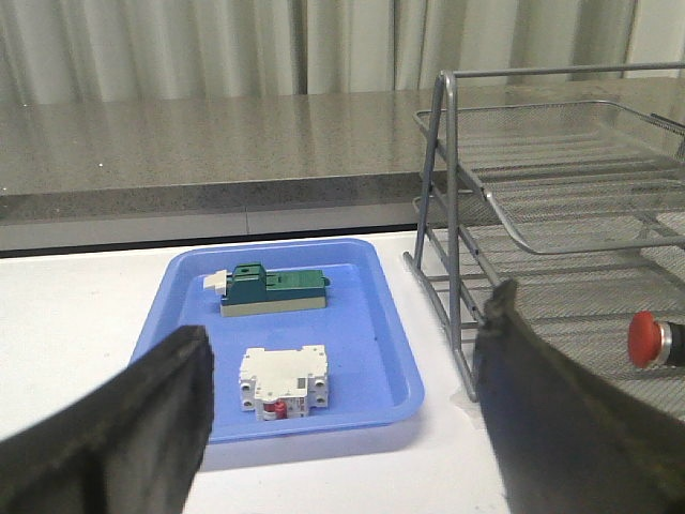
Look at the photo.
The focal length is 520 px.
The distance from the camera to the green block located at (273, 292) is 23.5 inches.
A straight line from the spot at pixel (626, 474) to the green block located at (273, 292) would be 21.4 inches long.
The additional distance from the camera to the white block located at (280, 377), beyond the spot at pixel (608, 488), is 15.0 inches.
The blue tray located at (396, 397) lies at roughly 18.4 inches from the camera.
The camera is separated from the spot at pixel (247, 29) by 47.2 inches.
